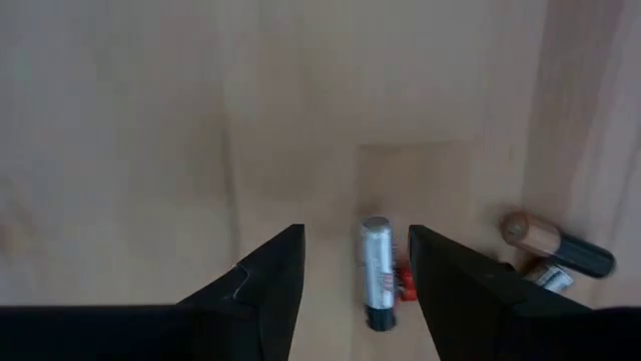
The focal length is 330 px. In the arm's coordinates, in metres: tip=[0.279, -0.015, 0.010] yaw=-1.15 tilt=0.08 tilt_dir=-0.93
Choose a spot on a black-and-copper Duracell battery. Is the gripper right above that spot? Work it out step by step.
Black-and-copper Duracell battery: pixel (528, 234)
Where the gripper would land: (347, 214)
Offset right in the image ≈ 0.071 m
Offset up in the image ≈ -0.007 m
Image right, in the arm's axes = (cos(yaw), sin(yaw)) = (cos(-1.15), sin(-1.15)) = (0.408, -0.913)
Image up, in the arm's axes = (-sin(yaw), cos(yaw)) = (0.913, 0.408)
Move = offset right * image right + offset up * image up = 0.071 * (0.408, -0.913) + (-0.007) * (0.913, 0.408) = (0.023, -0.068) m
Target = tip + move = (0.279, -0.015) + (0.023, -0.068) = (0.302, -0.083) m
Distance to move = sqrt(0.023^2 + (-0.068)^2) = 0.072 m
Lined up (within 0.02 m)? 0.072 >= 0.02, so no
